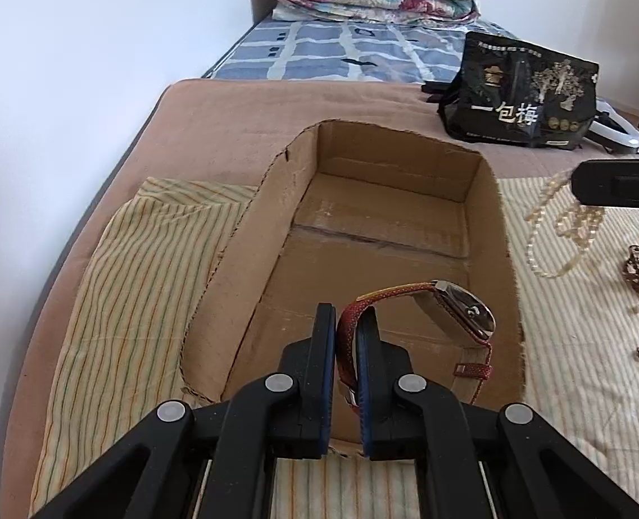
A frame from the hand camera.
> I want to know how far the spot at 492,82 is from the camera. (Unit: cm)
35.2 centimetres
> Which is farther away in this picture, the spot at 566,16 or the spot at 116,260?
the spot at 566,16
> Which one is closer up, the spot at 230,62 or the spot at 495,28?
the spot at 230,62
